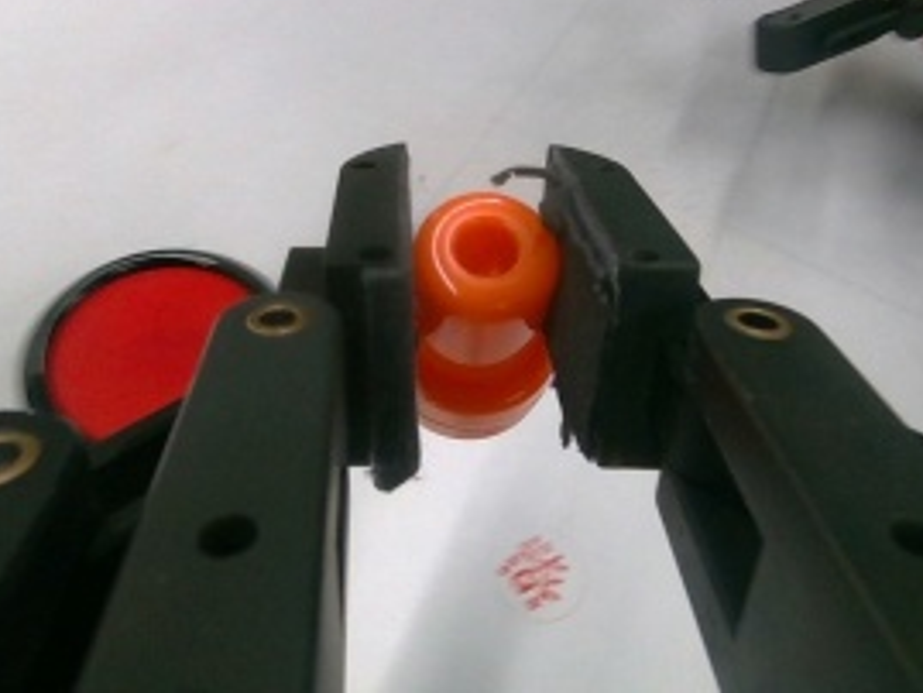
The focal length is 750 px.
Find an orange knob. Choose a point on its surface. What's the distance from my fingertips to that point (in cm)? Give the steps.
Where the fingertips would meet: pixel (458, 249), depth ~ 10.8 cm
Orange knob: pixel (488, 259), depth ~ 10.5 cm
Forward = object depth - fingertip depth = 10.5 - 10.8 = -0.3 cm
Right of the fingertips ~ 0.4 cm
Down from the fingertips ~ 0.1 cm
Straight-line distance = sqrt(forward**2 + right**2 + down**2) = sqrt((-0.3)**2 + 0.4**2 + 0.1**2) = 0.5 cm
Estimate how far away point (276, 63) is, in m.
0.289
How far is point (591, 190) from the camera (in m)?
0.099
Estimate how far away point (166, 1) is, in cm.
30.3
